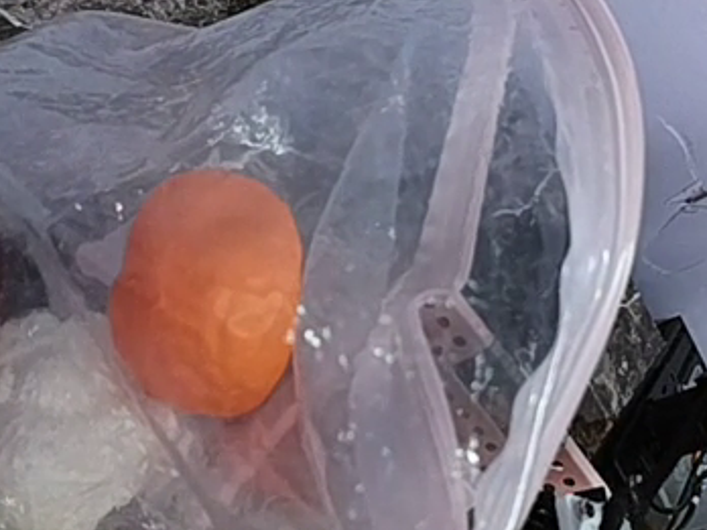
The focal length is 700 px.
distance from camera to the point at [677, 49] (mm) = 695
camera range gap the point at [632, 447] over the point at [37, 19] (mm) = 221
the point at [679, 153] depth (from camera) (mm) = 729
the point at [677, 49]–the point at [679, 153] distance (mm) = 120
the point at [651, 222] depth estimate (mm) = 774
